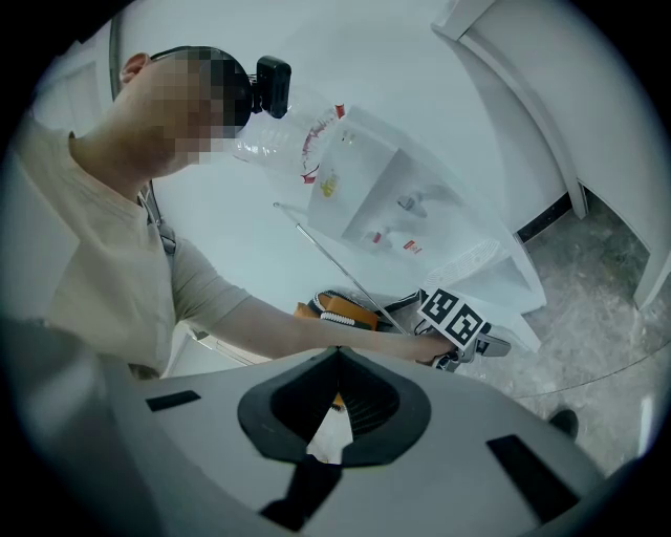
> What distance separates pixel (426, 261) from the camera? In millimeters, please. Leave out the unit.
412
> What distance separates pixel (355, 274) from the camera? In millimeters, please. Leave out the unit.
1028
> What distance separates pixel (309, 162) from the camera? In millimeters, please. Leave out the unit.
350
> What distance separates pixel (432, 219) from the camera? In millimeters, please. Leave out the unit.
308
> What distance separates pixel (275, 290) from the camera? In millimeters, please. Leave out the unit.
1669
> What distance separates pixel (472, 214) from the camera? In millimeters, please. Leave out the unit.
254
